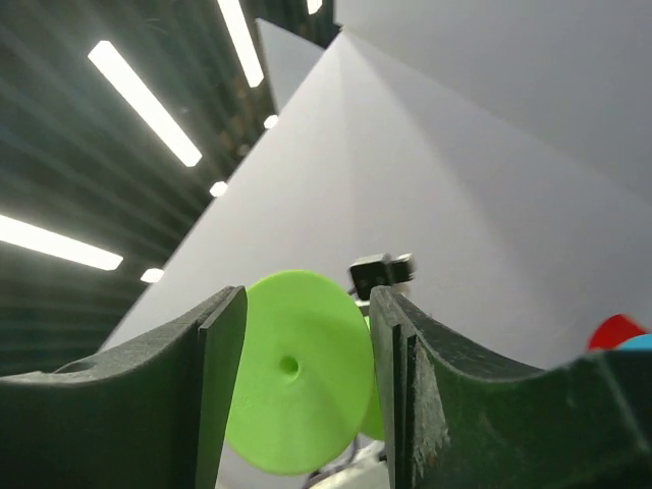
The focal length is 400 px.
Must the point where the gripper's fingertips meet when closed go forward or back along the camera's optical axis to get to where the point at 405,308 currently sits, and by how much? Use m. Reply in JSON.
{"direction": "back", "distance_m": 0.034}

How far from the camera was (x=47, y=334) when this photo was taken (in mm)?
2413

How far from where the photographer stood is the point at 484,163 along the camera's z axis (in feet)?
2.986

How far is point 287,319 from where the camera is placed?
0.513ft

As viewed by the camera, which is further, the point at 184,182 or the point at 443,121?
the point at 184,182

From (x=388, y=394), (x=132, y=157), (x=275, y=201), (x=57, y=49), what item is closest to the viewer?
(x=388, y=394)

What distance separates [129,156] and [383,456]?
87.87 inches

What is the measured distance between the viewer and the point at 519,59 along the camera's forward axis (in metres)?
0.771

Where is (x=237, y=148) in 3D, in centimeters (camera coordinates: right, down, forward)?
(-70.5, -79.3, 317.2)

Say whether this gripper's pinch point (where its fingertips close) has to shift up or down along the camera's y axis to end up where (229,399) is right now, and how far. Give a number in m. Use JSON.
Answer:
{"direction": "down", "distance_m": 0.033}

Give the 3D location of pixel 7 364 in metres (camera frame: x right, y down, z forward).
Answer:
(-1.812, 0.658, 2.249)

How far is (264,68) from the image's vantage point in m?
2.819

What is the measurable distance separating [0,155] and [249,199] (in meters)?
1.329

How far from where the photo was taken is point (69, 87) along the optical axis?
168.5 centimetres

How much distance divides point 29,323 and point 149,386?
2746 millimetres

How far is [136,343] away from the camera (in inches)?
3.44

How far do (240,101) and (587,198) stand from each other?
247.3 cm

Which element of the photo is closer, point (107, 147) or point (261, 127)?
point (107, 147)

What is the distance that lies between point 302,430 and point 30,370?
3.001 metres

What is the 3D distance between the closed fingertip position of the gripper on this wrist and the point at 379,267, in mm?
262

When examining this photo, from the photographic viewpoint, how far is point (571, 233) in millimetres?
868

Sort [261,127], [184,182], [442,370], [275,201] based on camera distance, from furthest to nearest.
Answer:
[261,127], [184,182], [275,201], [442,370]

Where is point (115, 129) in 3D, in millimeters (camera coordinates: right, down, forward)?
(-1074, -602, 2021)

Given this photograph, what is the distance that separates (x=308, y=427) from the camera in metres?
0.144

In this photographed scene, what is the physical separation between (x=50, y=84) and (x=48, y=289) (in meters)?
1.176

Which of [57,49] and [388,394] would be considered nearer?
[388,394]

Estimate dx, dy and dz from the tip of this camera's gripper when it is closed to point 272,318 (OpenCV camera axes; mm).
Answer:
(-13, 11, 8)
